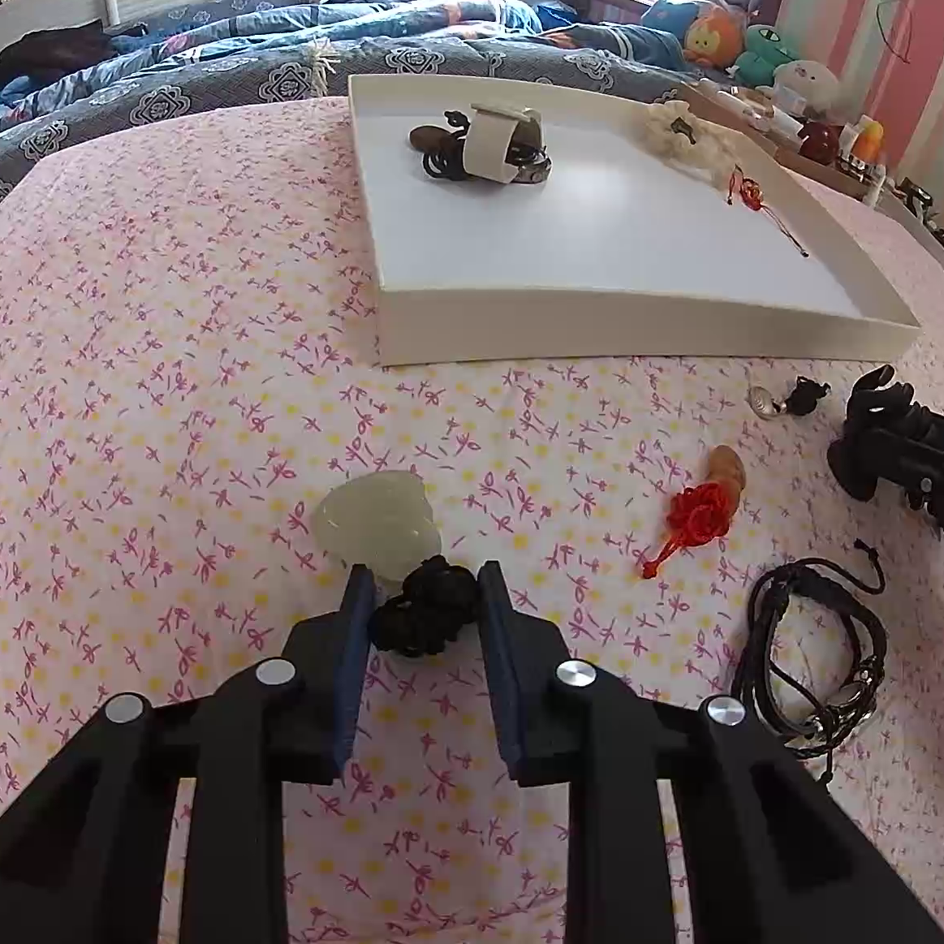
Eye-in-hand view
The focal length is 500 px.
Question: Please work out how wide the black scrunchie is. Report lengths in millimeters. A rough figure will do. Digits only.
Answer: 18

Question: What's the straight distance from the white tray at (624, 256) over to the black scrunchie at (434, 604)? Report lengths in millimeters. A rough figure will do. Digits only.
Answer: 193

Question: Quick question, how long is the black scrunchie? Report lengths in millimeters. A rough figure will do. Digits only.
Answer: 28

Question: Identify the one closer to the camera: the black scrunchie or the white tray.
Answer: black scrunchie

